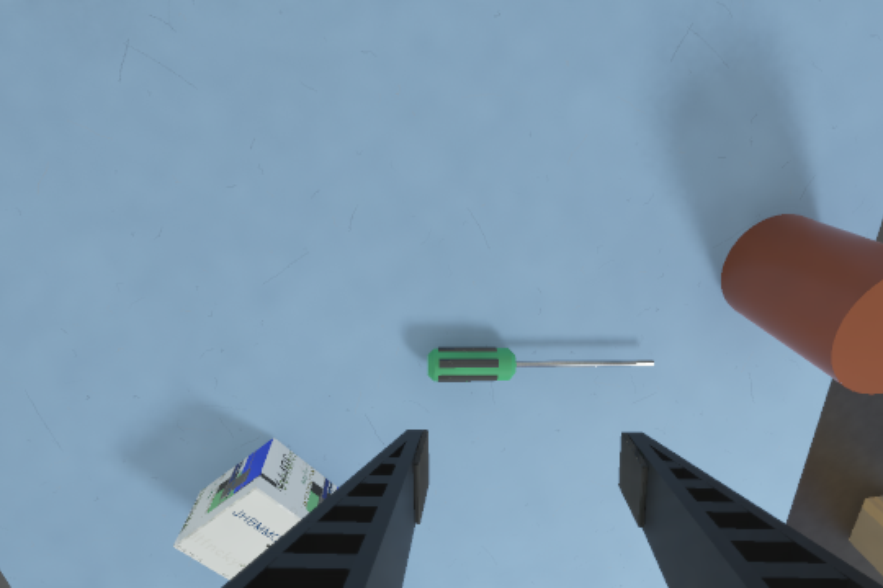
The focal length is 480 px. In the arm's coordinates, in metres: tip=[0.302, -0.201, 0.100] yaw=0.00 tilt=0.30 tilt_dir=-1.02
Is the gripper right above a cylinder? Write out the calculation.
Cylinder: at (847, 301)
Spot straight below the gripper: (469, 286)
Error right in the image ≈ 0.139 m
Error up in the image ≈ 0.015 m (measured in the arm's xy plane; from this camera angle, the point appears below the landing spot)
Image right, in the arm's axes = (cos(yaw), sin(yaw)) = (cos(0.00), sin(0.00)) = (1.000, 0.000)
Image up, in the arm's axes = (-sin(yaw), cos(yaw)) = (0.000, 1.000)
Move = error right * image right + error up * image up = 0.139 * (1.000, 0.000) + 0.015 * (0.000, 1.000) = (0.139, 0.015) m
Goal = tip + move = (0.302, -0.201) + (0.139, 0.015) = (0.441, -0.186) m
Length of the move = sqrt(0.139^2 + 0.015^2) = 0.140 m
Lined up (within 0.02 m)? 0.140 >= 0.02, so no
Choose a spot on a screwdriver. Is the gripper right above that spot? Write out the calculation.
Screwdriver: at (497, 365)
Spot straight below the gripper: (469, 286)
Error right in the image ≈ 0.012 m
Error up in the image ≈ -0.037 m
Image right, in the arm's axes = (cos(yaw), sin(yaw)) = (cos(0.00), sin(0.00)) = (1.000, 0.000)
Image up, in the arm's axes = (-sin(yaw), cos(yaw)) = (0.000, 1.000)
Move = error right * image right + error up * image up = 0.012 * (1.000, 0.000) + (-0.037) * (0.000, 1.000) = (0.012, -0.037) m
Goal = tip + move = (0.302, -0.201) + (0.012, -0.037) = (0.314, -0.238) m
Length of the move = sqrt(0.012^2 + (-0.037)^2) = 0.039 m
Lined up (within 0.02 m)? 0.039 >= 0.02, so no
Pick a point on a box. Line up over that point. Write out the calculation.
Box: at (251, 508)
Spot straight below the gripper: (469, 286)
Error right in the image ≈ -0.111 m
Error up in the image ≈ -0.095 m
Image right, in the arm's axes = (cos(yaw), sin(yaw)) = (cos(0.00), sin(0.00)) = (1.000, 0.000)
Image up, in the arm's axes = (-sin(yaw), cos(yaw)) = (0.000, 1.000)
Move = error right * image right + error up * image up = -0.111 * (1.000, 0.000) + (-0.095) * (0.000, 1.000) = (-0.111, -0.095) m
Goal = tip + move = (0.302, -0.201) + (-0.111, -0.095) = (0.191, -0.296) m
Length of the move = sqrt((-0.111)^2 + (-0.095)^2) = 0.146 m
Lined up already (within 0.02 m)? 0.146 >= 0.02, so no
